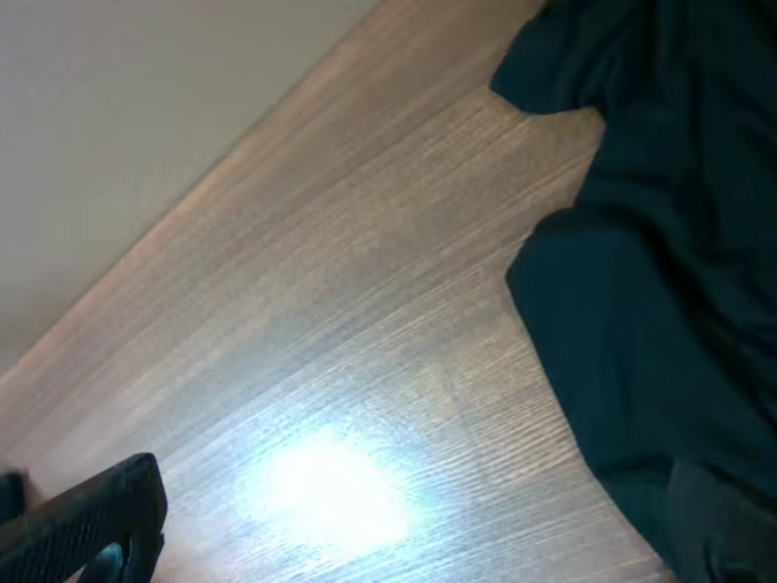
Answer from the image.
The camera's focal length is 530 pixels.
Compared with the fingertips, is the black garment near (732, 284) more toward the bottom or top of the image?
Top.
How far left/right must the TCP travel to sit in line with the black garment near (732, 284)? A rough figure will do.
16 cm to the right.
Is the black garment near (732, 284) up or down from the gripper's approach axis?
Down.
